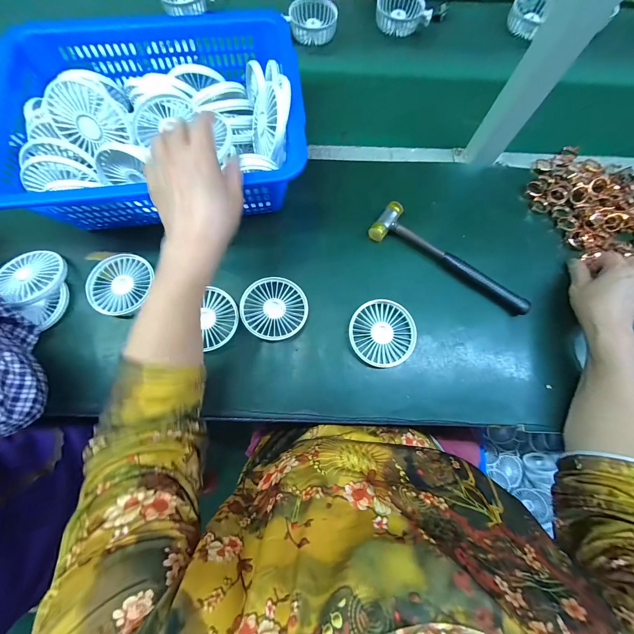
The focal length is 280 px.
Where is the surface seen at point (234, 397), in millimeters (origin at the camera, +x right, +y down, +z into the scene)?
(-107, 104, 356)

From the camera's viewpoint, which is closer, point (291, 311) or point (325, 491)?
point (325, 491)

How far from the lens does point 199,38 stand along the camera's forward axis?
1.553 feet

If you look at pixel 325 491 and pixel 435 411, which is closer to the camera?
pixel 325 491

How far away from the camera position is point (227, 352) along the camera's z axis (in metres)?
0.371

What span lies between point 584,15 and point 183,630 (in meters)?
0.587

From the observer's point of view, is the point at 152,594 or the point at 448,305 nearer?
the point at 152,594

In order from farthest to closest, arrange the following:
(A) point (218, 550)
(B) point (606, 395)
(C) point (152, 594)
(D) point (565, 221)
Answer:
(D) point (565, 221), (B) point (606, 395), (A) point (218, 550), (C) point (152, 594)

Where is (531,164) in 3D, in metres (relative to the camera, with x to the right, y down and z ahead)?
(0.349, -0.249, 0.451)

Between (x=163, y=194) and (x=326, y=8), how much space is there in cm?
54.2

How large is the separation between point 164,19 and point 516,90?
0.541 m

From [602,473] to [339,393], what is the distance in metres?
0.295

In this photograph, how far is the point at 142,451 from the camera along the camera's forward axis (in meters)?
0.227

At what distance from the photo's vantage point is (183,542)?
191mm

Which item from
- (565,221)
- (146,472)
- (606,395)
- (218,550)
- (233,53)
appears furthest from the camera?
(233,53)

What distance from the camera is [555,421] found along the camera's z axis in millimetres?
357

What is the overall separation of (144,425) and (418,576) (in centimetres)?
24.0

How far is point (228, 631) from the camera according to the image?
0.147 metres

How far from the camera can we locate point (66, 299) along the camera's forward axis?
0.379 m

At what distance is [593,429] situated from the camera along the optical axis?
330 millimetres

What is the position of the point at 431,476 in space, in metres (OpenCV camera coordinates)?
(0.109, 0.152, 0.263)

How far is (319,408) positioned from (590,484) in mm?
310

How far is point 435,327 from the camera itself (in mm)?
383
